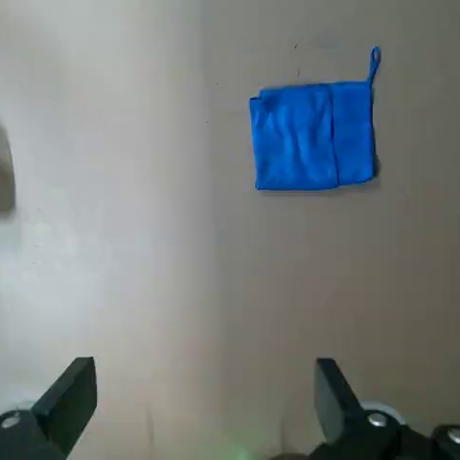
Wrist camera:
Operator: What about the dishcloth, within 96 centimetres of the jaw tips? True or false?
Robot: True.
